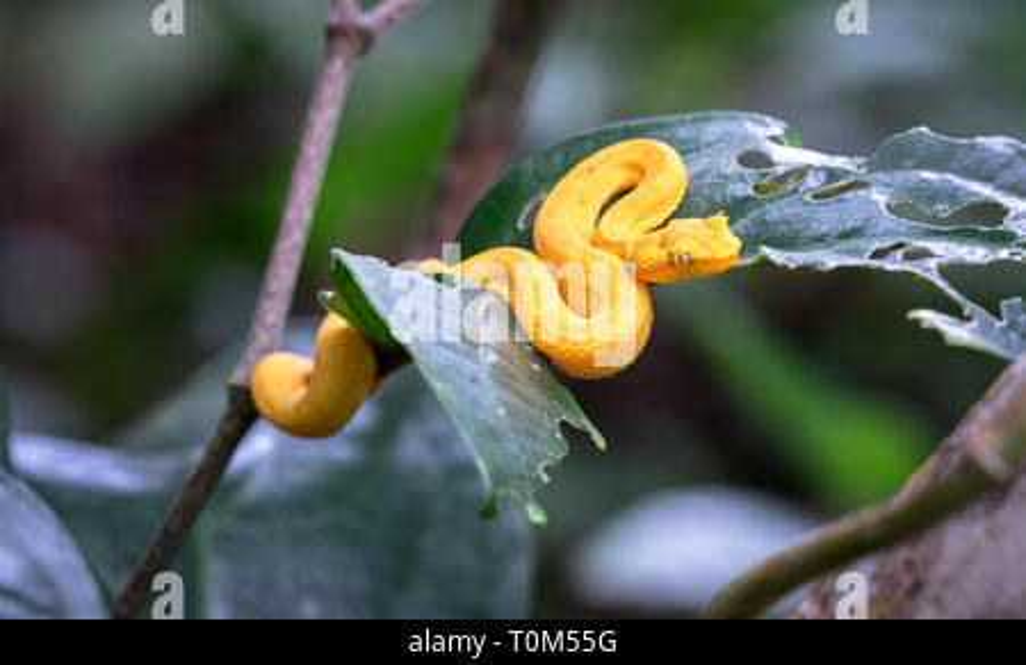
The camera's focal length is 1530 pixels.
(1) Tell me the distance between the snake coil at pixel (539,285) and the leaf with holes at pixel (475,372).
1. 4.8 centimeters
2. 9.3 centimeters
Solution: 2.
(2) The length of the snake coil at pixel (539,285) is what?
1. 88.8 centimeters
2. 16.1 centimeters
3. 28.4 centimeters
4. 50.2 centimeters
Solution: 2.
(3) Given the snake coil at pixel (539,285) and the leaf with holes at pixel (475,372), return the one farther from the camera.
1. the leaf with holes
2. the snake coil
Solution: 2.
